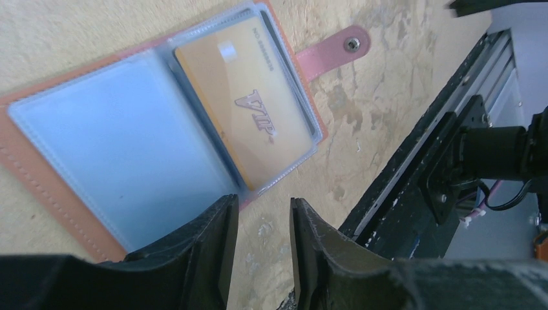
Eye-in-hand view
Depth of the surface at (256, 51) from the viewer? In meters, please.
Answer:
0.155 meters
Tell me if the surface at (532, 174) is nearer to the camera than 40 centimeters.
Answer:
yes
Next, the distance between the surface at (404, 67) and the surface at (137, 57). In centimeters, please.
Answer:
25.8 centimeters
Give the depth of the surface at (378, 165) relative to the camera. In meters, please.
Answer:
0.262 meters
